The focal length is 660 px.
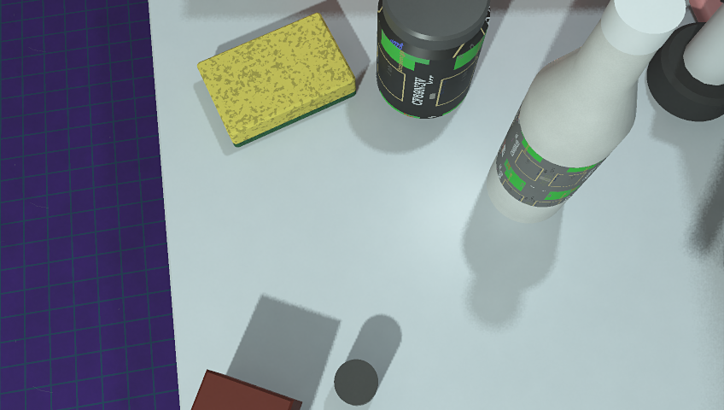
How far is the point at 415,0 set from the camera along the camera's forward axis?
0.417 metres

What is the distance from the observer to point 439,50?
424 mm

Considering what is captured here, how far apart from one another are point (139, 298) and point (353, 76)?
83.4 centimetres

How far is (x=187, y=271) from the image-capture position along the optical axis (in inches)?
18.96

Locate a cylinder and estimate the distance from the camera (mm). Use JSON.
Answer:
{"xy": [356, 382], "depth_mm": 423}

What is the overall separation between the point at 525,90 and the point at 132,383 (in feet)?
2.967

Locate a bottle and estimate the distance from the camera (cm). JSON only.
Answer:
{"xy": [578, 110], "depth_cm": 33.8}

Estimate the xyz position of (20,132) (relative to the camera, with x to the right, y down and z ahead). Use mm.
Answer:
(-670, -141, 1288)

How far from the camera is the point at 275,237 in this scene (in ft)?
1.603

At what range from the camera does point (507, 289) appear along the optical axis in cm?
47.5

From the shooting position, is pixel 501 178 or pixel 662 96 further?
pixel 662 96

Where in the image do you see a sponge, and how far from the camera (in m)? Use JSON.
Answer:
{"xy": [277, 79], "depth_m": 0.500}

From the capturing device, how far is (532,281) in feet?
1.563

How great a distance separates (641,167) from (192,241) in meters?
0.344

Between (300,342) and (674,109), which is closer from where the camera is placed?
(300,342)

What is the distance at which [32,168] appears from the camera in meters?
1.264

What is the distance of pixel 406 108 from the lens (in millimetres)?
501

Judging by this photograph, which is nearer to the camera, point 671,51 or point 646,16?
point 646,16

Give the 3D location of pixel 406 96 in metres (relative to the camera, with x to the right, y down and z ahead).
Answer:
(0.033, -0.079, 0.483)

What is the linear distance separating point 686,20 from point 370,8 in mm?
261
